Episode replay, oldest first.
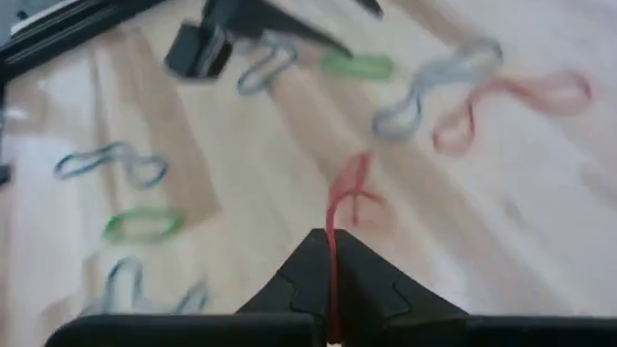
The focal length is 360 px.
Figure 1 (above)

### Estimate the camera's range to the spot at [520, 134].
Approx. 0.287 metres

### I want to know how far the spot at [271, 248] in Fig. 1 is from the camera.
Approx. 0.279 metres

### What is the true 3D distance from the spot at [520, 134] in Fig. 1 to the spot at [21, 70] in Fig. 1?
Approx. 0.645 metres

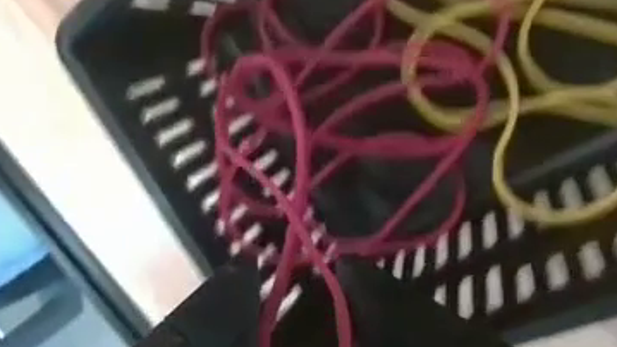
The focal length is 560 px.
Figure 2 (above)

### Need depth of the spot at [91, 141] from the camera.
Approx. 0.207 metres

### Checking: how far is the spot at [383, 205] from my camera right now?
Approx. 0.172 metres

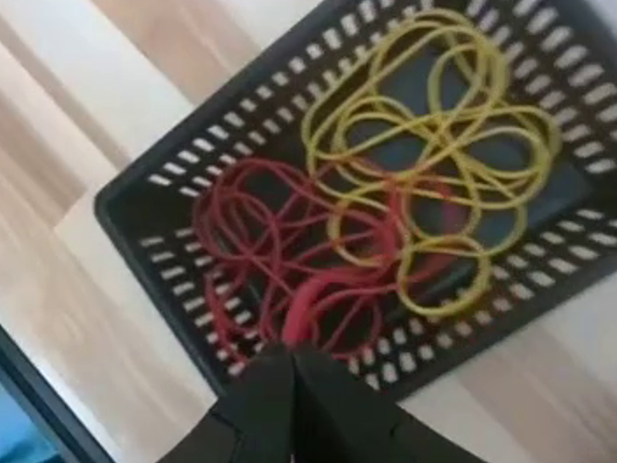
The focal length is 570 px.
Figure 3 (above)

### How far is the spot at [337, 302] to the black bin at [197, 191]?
Approx. 0.071 metres

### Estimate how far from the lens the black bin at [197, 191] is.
Approx. 0.228 metres

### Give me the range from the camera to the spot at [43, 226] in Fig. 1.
Approx. 0.343 metres

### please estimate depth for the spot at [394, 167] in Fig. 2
Approx. 0.167 metres

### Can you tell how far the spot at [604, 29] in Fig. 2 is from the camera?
Approx. 0.136 metres

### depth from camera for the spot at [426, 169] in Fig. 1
Approx. 0.288 metres

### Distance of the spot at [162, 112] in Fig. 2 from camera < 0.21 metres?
Yes

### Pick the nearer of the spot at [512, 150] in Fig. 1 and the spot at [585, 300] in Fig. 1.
The spot at [585, 300] in Fig. 1

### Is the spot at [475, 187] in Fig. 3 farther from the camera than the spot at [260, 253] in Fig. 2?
Yes

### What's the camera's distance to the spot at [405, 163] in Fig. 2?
Approx. 0.166 metres

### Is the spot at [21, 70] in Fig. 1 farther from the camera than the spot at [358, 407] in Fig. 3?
Yes

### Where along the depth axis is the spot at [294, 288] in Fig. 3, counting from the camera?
Approx. 0.228 metres

